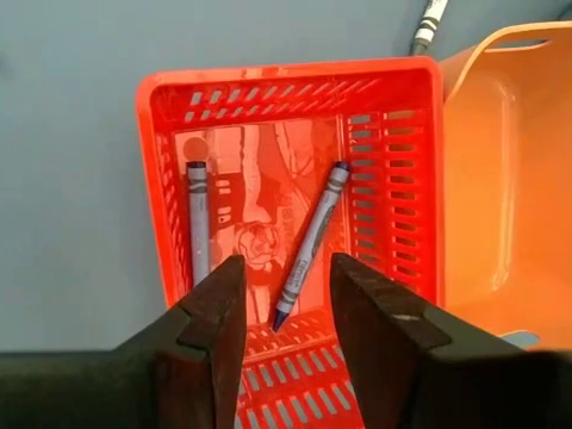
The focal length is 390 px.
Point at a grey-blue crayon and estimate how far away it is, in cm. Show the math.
Position in the image: (340, 172)
Edge pixels: (274, 330), (344, 162)
Size in pixels = √((344 − 274)² + (330 − 162)²) = 182 px
Physical size ≈ 9.4 cm
Distance from the camera = focal length × physical size ÷ size in pixels = 390 × 9.4 ÷ 182 = 20.1 cm
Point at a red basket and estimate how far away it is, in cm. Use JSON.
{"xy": [268, 120], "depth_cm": 18.7}
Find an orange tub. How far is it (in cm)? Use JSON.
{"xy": [539, 120], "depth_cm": 21.4}
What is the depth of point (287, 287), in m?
0.198
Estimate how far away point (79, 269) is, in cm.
17.6
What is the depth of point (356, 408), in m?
0.181
